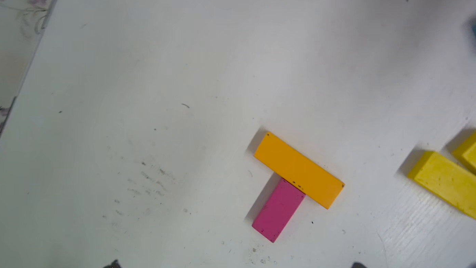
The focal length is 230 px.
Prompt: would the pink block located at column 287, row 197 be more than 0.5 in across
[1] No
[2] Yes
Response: 2

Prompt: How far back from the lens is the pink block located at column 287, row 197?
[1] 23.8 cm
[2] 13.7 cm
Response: 1

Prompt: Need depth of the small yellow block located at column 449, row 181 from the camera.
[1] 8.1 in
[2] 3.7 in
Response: 1

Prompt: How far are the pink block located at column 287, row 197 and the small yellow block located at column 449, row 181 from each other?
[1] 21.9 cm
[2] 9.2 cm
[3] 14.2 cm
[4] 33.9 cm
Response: 3

